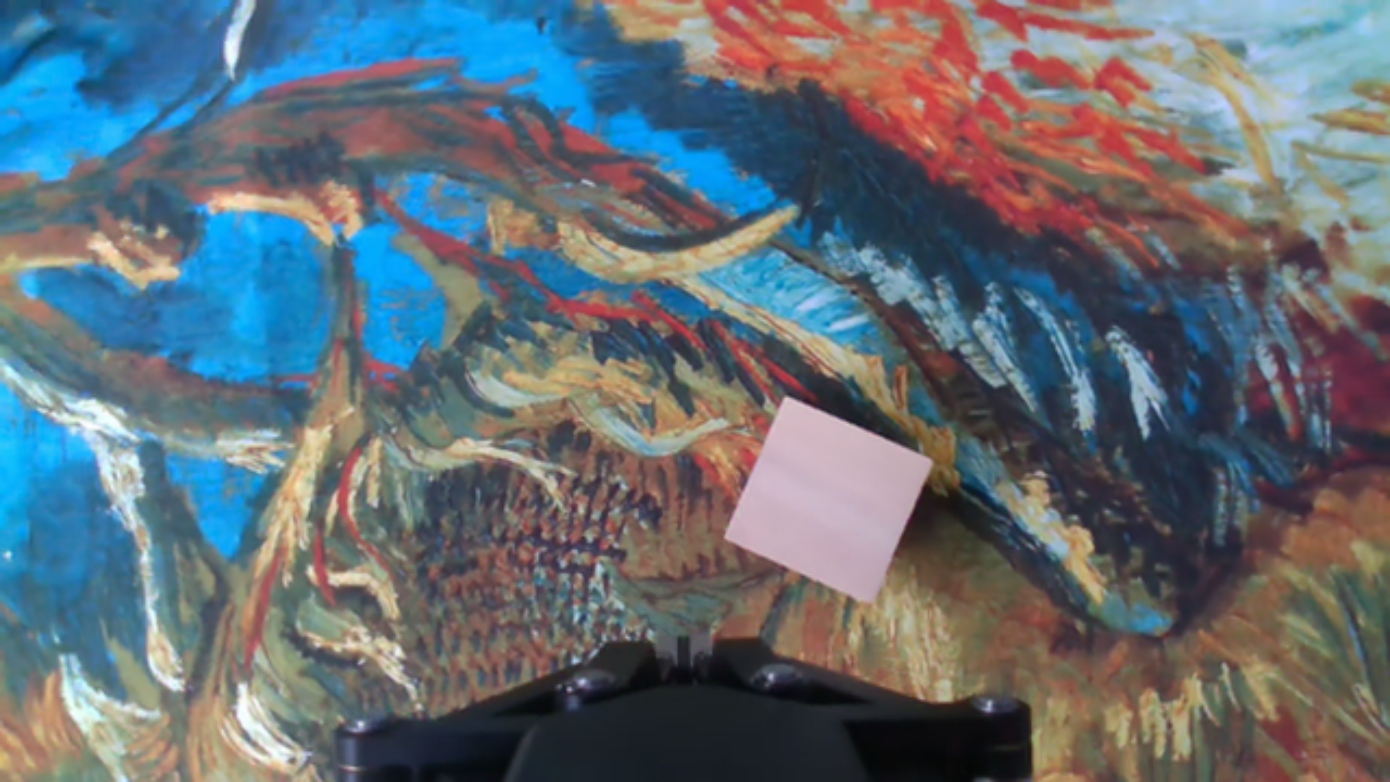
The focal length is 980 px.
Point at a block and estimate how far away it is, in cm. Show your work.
Location: (832, 489)
Edge pixels: (755, 468), (902, 532)
Size in the image = √((902 - 755)² + (532 - 468)²) = 160 px
True size ≈ 5.8 cm
Distance = focal length · true size / size in the image = 980 · 5.8 / 160 = 35.5 cm
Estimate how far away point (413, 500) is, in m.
0.428
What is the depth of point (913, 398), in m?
0.414
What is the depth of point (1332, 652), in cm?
39.7
